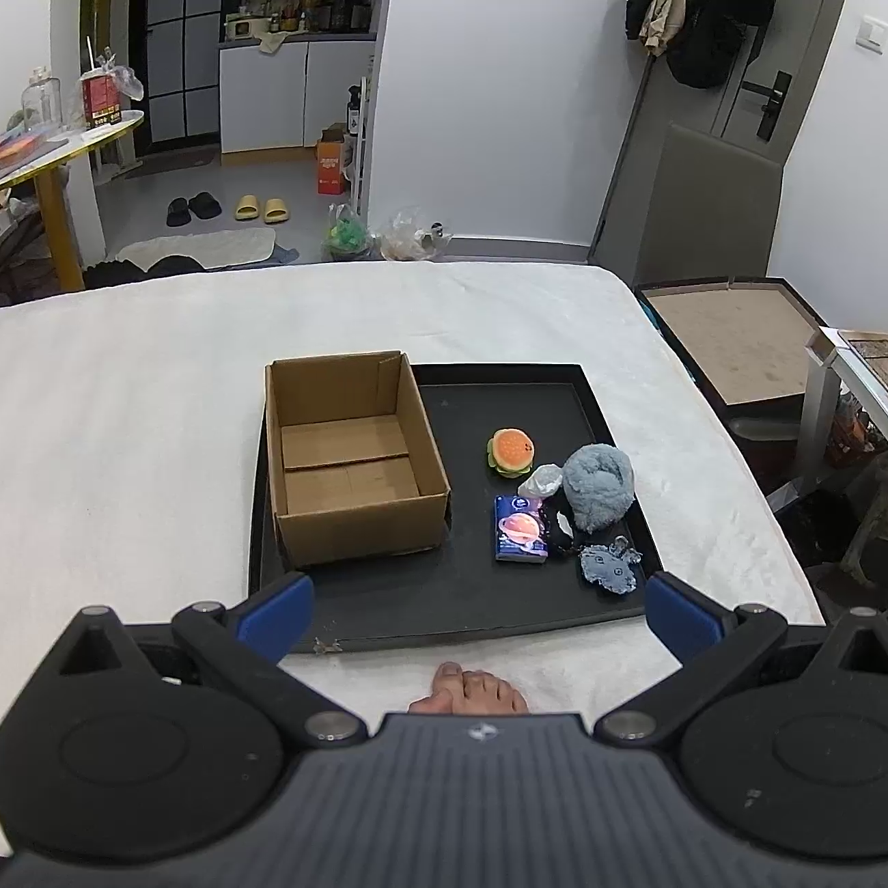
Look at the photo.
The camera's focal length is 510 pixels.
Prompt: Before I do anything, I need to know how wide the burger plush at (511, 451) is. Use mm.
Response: approximately 52 mm

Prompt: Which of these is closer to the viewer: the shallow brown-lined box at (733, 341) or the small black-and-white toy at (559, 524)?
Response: the small black-and-white toy

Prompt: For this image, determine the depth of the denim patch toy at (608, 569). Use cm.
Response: approximately 48.9 cm

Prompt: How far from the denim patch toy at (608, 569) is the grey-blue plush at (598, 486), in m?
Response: approximately 0.084 m

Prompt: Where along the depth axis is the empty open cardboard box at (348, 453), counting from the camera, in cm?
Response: approximately 53.6 cm

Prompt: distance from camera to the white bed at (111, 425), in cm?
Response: approximately 52.7 cm

